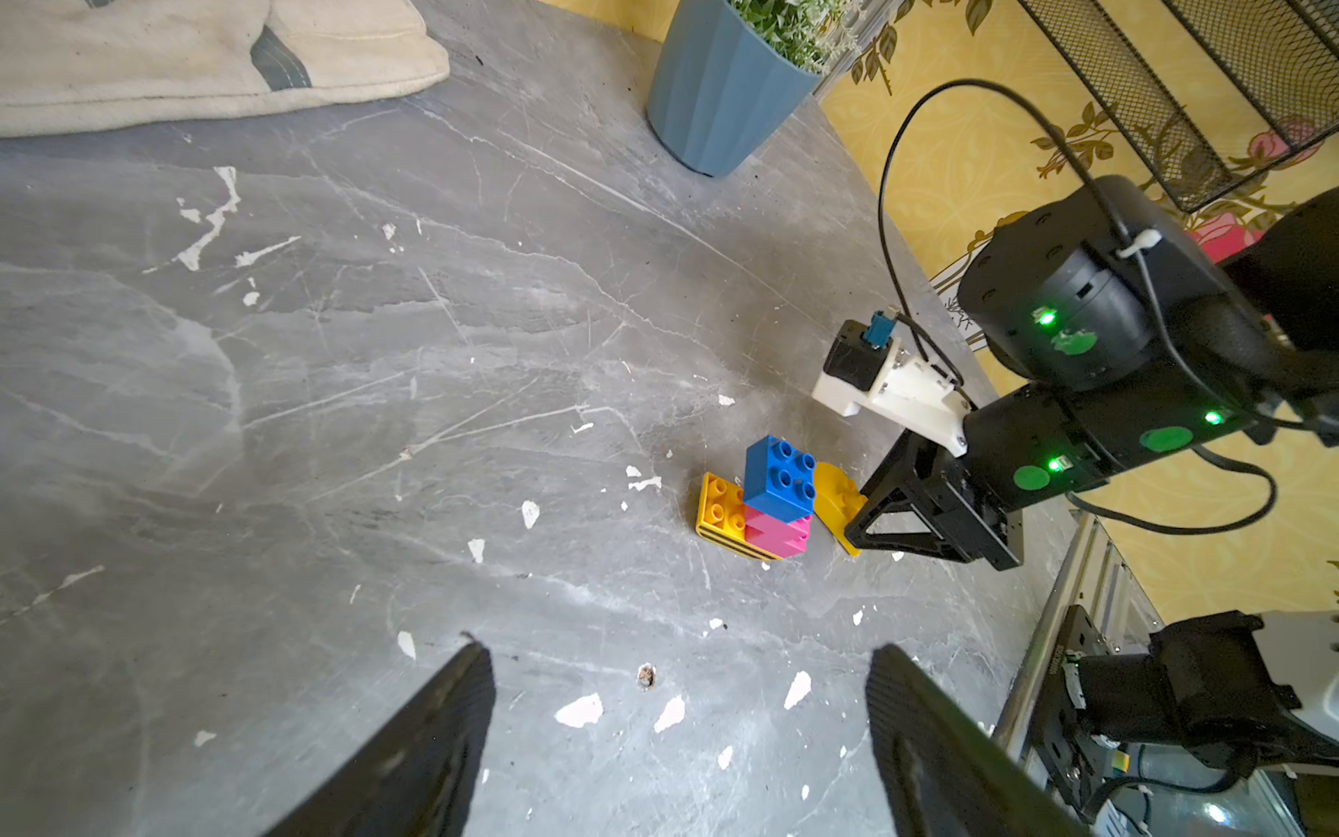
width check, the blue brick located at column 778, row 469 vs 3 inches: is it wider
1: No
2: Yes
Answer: 1
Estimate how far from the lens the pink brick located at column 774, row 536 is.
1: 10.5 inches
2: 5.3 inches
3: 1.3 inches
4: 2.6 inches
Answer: 1
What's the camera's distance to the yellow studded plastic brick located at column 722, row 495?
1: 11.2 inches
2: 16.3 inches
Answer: 1
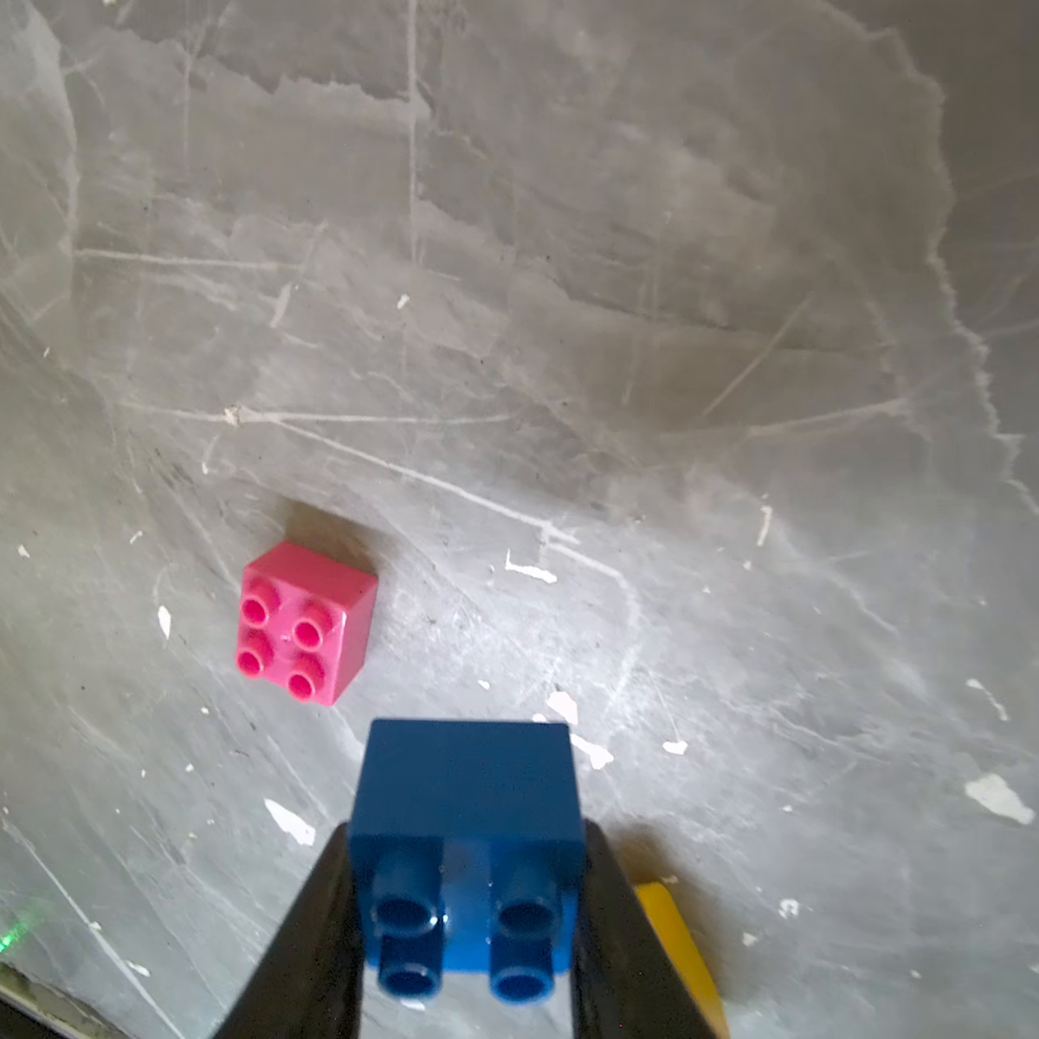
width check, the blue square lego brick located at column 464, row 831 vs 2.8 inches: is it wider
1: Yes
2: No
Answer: 2
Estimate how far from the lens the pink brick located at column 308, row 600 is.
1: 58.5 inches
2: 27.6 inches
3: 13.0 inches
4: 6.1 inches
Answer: 4
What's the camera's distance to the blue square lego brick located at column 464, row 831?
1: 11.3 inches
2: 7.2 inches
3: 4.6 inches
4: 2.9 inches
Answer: 4
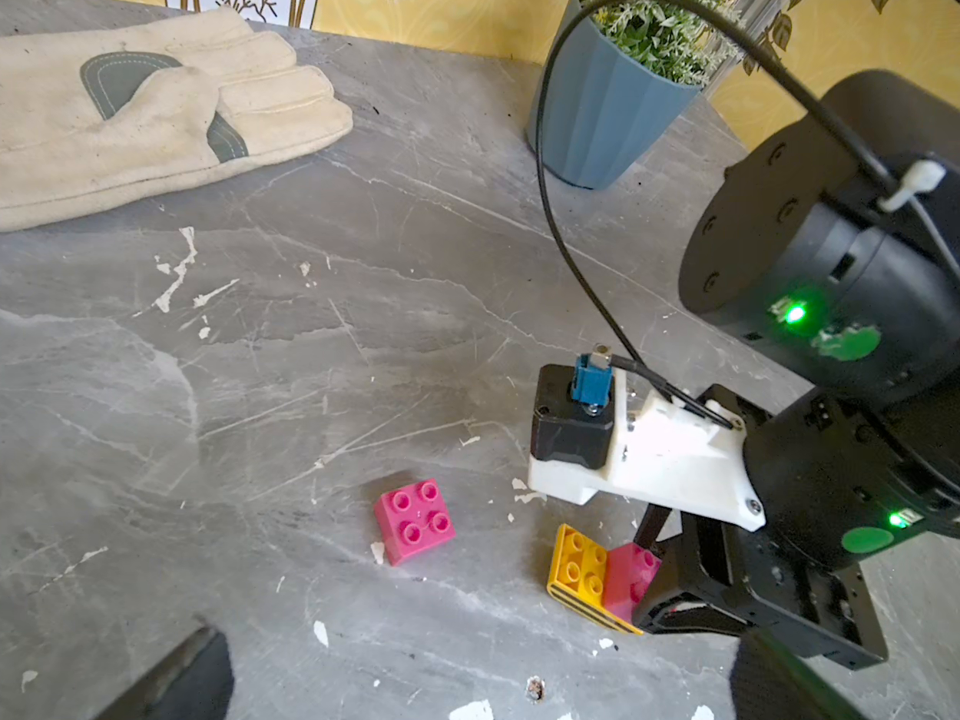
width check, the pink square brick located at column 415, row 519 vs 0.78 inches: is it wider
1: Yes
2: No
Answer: 1
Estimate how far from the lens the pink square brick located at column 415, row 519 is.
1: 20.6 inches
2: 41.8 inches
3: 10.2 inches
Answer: 3
